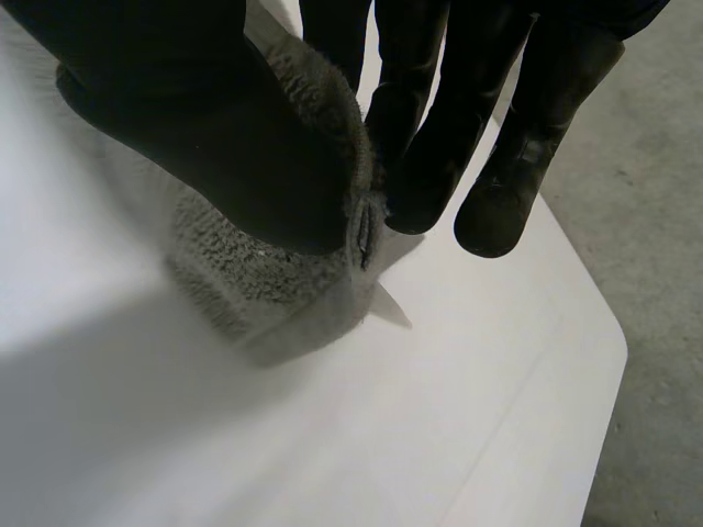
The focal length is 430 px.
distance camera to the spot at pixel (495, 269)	47.8cm.
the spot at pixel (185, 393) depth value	22.2cm.
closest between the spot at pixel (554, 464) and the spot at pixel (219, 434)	The spot at pixel (219, 434).
